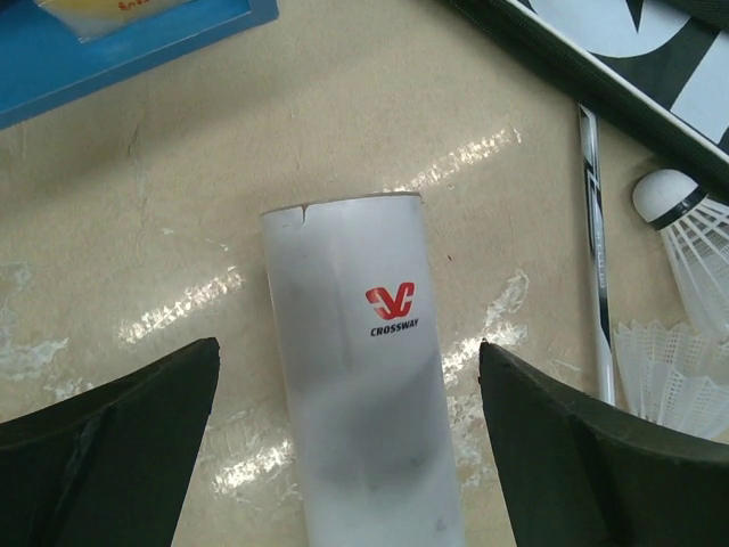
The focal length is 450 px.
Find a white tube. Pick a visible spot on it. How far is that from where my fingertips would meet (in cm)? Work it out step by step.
Where the fingertips would meet: at (347, 350), depth ≈ 14.8 cm
White tube: at (353, 284), depth ≈ 15.2 cm
Forward = object depth − fingertip depth = 15.2 − 14.8 = 0.4 cm
Right of the fingertips ≈ 0.2 cm
Down from the fingertips ≈ -2.2 cm
Distance = √(forward² + right² + down²) = √(0.4² + 0.2² + (-2.2)²) = 2.2 cm
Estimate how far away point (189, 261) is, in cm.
21.0
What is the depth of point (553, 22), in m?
0.195
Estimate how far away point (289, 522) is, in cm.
22.1
